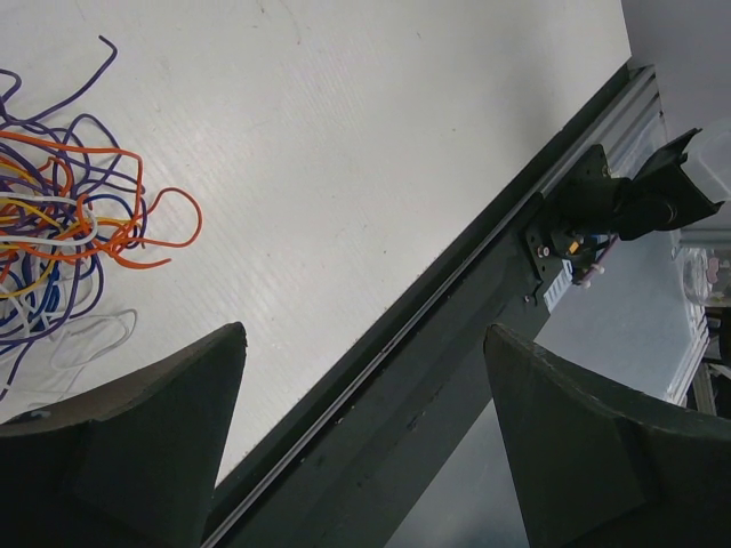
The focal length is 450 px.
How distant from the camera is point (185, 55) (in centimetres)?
26.0

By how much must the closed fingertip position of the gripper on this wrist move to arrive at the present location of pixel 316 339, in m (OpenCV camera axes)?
(-0.036, 0.026, 0.182)

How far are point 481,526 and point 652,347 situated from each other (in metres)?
0.459

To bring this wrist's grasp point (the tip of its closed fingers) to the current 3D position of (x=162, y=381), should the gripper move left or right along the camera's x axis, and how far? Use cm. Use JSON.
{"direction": "left", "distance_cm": 4.2}

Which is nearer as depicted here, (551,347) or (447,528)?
(447,528)

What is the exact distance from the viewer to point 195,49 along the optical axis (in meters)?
0.263

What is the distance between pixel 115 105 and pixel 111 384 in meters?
0.204

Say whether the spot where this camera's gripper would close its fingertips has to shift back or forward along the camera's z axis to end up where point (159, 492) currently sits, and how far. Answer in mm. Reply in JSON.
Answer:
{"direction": "back", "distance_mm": 61}

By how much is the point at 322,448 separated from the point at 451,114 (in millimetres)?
303

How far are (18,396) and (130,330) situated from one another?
0.194 ft

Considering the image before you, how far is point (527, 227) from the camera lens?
479mm

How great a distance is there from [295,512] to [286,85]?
30.4 cm

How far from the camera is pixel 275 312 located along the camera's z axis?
1.015 ft

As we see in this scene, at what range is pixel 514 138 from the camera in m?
0.462

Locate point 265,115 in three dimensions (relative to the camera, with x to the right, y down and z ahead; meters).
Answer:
(-0.068, -0.109, 0.293)

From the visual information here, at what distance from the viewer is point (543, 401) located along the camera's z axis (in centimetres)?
10.0

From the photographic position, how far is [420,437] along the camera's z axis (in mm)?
403

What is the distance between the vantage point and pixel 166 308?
265 millimetres

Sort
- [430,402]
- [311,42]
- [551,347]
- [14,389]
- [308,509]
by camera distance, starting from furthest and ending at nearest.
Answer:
[551,347]
[430,402]
[308,509]
[311,42]
[14,389]

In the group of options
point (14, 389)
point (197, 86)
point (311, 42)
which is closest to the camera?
point (14, 389)

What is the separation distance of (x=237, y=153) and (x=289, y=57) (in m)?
0.078

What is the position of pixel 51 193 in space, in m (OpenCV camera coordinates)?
(-0.156, -0.043, 0.219)

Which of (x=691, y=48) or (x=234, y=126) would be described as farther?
(x=691, y=48)

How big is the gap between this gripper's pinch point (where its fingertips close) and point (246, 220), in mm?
171

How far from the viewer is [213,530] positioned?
0.296 metres

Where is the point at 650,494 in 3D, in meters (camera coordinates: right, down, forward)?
(0.039, 0.030, 0.062)

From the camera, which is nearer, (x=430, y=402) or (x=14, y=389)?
(x=14, y=389)
